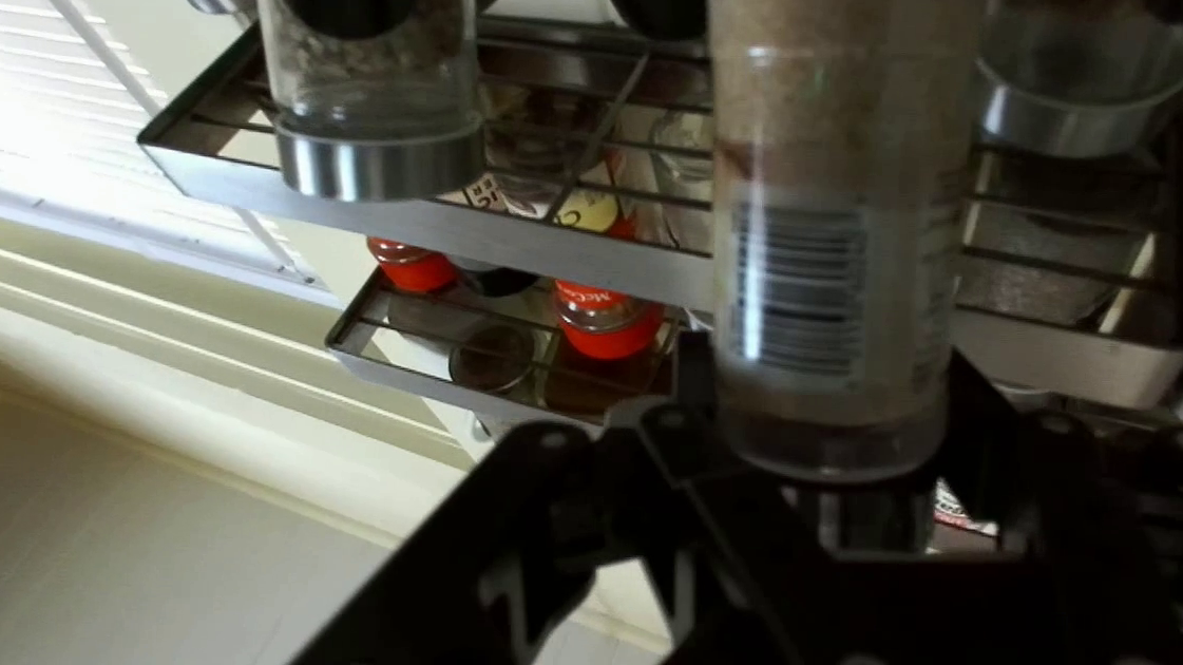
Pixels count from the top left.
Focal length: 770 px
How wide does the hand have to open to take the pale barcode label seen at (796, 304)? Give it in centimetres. About 2.1 centimeters across.
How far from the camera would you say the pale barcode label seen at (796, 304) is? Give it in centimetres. Looks like 12.1 centimeters.
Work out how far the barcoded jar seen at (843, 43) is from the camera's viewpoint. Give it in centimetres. About 10.5 centimeters from the camera.
